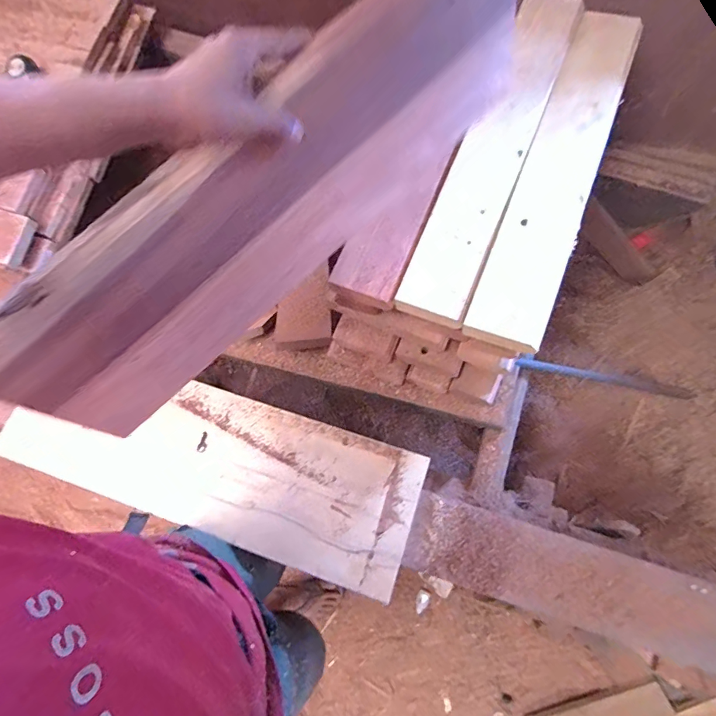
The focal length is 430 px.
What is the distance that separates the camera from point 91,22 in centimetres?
107.8

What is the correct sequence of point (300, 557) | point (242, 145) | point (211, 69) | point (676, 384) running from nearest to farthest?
point (211, 69), point (242, 145), point (300, 557), point (676, 384)

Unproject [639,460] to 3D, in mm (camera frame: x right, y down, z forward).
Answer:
(681, 250, 1049)

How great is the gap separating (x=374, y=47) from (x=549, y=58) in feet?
1.948

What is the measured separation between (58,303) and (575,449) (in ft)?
3.656

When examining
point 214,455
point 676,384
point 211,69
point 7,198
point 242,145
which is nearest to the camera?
point 211,69

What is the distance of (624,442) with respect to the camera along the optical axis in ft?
3.459

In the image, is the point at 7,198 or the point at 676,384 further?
the point at 676,384

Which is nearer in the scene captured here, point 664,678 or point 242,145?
point 242,145

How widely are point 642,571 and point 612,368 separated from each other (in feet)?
1.765

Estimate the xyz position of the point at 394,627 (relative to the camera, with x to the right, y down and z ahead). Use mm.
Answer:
(117, 864, 1362)

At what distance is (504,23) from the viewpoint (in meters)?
0.537

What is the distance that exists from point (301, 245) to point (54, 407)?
31.9cm

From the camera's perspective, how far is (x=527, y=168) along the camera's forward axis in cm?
74.3

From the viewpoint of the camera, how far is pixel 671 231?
1.393 meters

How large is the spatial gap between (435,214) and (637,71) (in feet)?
2.827

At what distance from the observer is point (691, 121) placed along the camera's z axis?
3.889 feet

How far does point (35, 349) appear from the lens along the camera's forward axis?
390 mm

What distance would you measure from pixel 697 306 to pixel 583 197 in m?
0.850

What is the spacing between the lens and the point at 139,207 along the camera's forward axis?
377mm

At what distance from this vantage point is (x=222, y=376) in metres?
1.139

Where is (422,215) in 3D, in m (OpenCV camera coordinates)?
(0.106, -0.232, 0.724)

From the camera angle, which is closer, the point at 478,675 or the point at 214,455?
the point at 214,455
